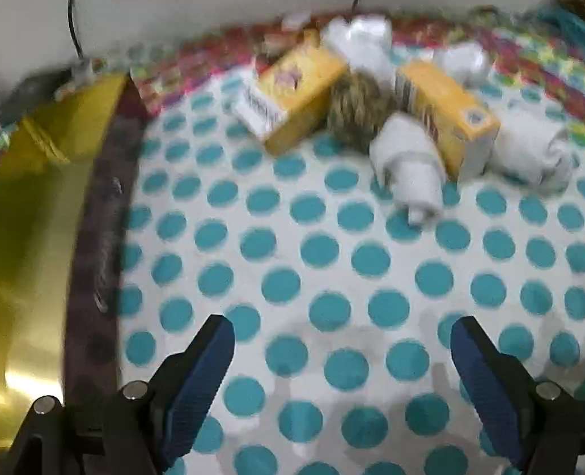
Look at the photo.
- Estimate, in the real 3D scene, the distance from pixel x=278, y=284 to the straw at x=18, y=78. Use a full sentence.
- I can't find the straw in this picture.
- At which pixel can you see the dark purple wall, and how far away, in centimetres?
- x=94, y=257, 20.0 centimetres
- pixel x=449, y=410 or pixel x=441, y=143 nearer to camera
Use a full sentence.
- Looking at pixel x=449, y=410 and pixel x=441, y=143, the camera sits closer to pixel x=449, y=410.
